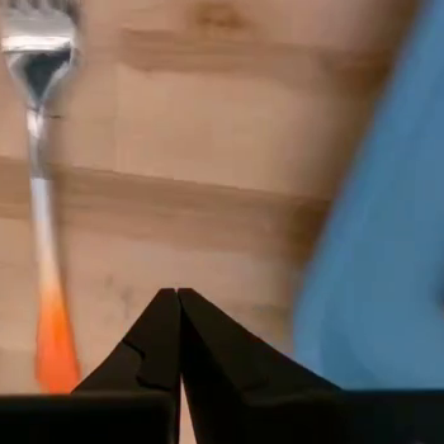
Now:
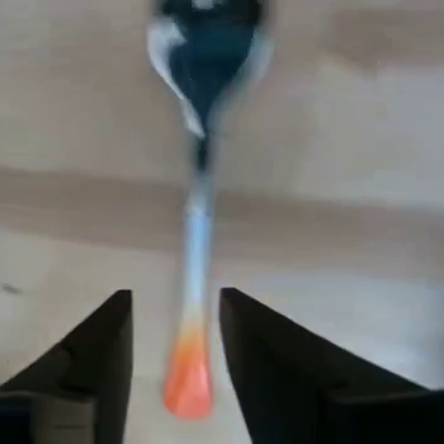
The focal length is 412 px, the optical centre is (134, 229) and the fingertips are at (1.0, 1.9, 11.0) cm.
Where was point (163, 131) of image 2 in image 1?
[11, 114]
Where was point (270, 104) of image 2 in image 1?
[87, 95]
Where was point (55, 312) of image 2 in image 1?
out of view
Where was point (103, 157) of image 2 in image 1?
out of view
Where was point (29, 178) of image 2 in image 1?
out of view
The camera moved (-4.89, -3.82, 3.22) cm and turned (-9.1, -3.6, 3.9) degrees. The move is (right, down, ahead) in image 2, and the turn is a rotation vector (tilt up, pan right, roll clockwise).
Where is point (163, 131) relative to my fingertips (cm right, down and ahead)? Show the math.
In image 1: (11, 114)
Lens distortion: small
Corrected for the turn = (11, 114) rotated by (9.1, 3.6, -3.9) degrees = (22, 51)
Parallax in x = 22 - 163 = -141 px
Pixels from centre = 22 - 134 = -112 px
Depth = (focal length * move right - pixels from centre * move ahead) / parallax = (412 * (-4.89) - (-112) * 3.22) / (-141) = (-2014.68 - (-360.64)) / (-141) = -1654.04 / (-141) = 11.7 cm
Right of the camera = (x - centre x) * depth / focal length = (163 - 134) * 11.7 / 412 = 0.8 cm
Down from the camera = (y - centre y) * depth / focal length = (131 - 229) * 11.7 / 412 = -2.8 cm
Offset = (right, down, depth) - fingertips = (0.8, -2.8, 11.7) - (1.0, 1.9, 11.0) = (-0.2, -4.7, 0.7) cm
Is that point where the fingertips would close? no
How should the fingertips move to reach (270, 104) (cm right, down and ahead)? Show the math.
In image 1: (87, 95)
Lens distortion: small
Corrected for the turn = (87, 95) rotated by (9.1, 3.6, -3.9) degrees = (99, 22)
Parallax in x = 99 - 270 = -171 px
Pixels from centre = 99 - 134 = -35 px
Depth = (focal length * move right - pixels from centre * move ahead) / parallax = (412 * (-4.89) - (-35) * 3.22) / (-171) = (-2014.68 - (-112.7)) / (-171) = -1901.98 / (-171) = 11.1 cm
Right of the camera = (x - centre x) * depth / focal length = (270 - 134) * 11.1 / 412 = 3.7 cm
Down from the camera = (y - centre y) * depth / focal length = (104 - 229) * 11.1 / 412 = -3.4 cm
Offset = (right, down, depth) - fingertips = (3.7, -3.4, 11.1) - (1.0, 1.9, 11.0) = (2.7, -5.3, 0.1) cm
Is that point where the fingertips would close? no
